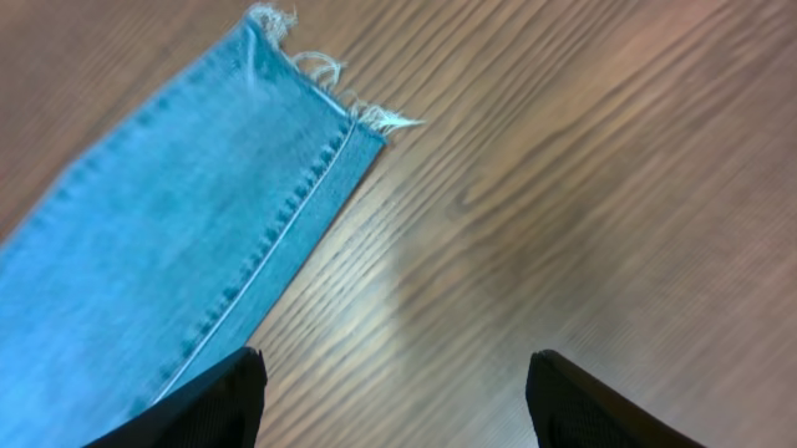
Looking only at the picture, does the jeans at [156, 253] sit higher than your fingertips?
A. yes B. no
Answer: A.
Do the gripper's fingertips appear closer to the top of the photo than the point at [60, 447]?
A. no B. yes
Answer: B.
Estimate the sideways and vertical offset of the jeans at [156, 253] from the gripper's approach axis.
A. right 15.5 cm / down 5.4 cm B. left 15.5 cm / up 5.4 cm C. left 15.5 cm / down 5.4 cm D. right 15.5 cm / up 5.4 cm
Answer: C.
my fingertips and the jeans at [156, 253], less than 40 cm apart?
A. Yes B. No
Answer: A.
